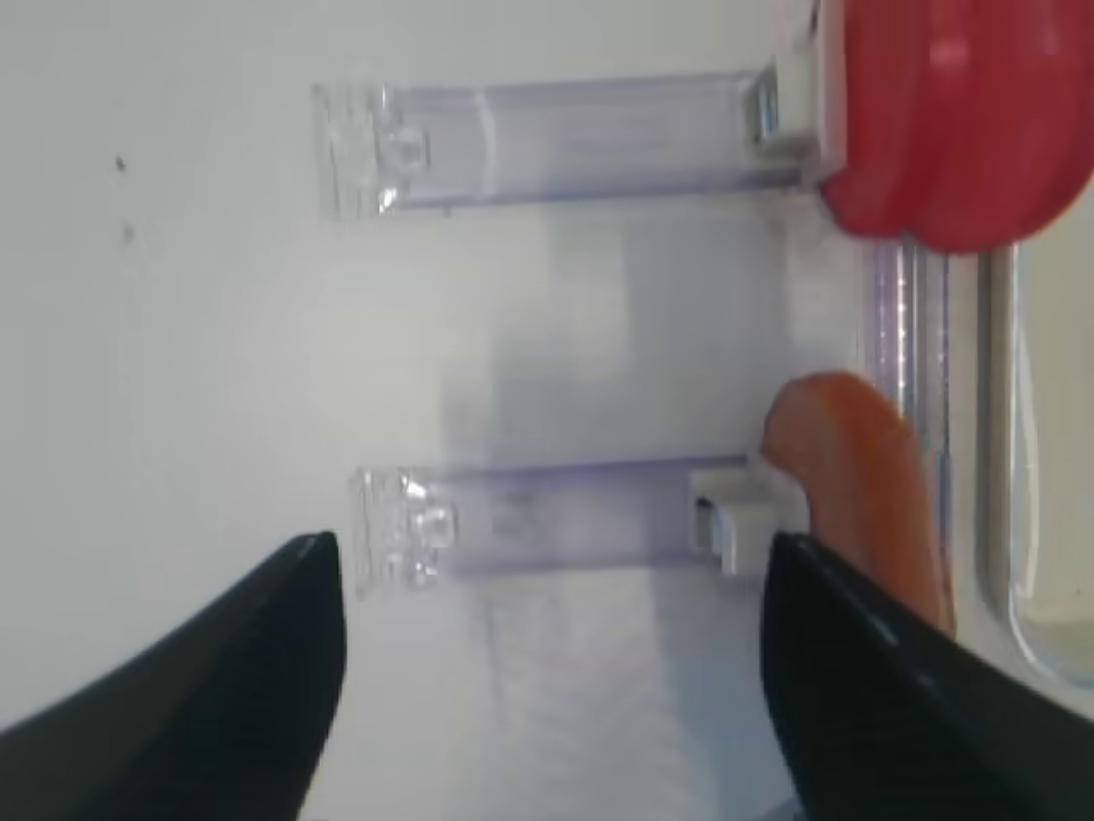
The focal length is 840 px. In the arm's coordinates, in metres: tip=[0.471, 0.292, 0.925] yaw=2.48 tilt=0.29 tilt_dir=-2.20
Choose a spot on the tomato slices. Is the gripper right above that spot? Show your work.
Tomato slices: at (959, 122)
Where the gripper would land: (553, 421)
Error right in the picture ≈ 0.089 m
Error up in the picture ≈ 0.077 m
Picture right, in the arm's axes = (cos(yaw), sin(yaw)) = (cos(2.48), sin(2.48)) = (-0.789, 0.614)
Picture up, in the arm's axes = (-sin(yaw), cos(yaw)) = (-0.614, -0.789)
Move = error right × picture right + error up × picture up = 0.089 × (-0.789, 0.614) + 0.077 × (-0.614, -0.789) = (-0.117, -0.006) m
New position = tip + move = (0.471, 0.292) + (-0.117, -0.006) = (0.354, 0.286) m
Distance to move = √((-0.117)² + (-0.006)²) = 0.117 m
Lined up (within 0.02 m)? 0.117 ≥ 0.02, so no
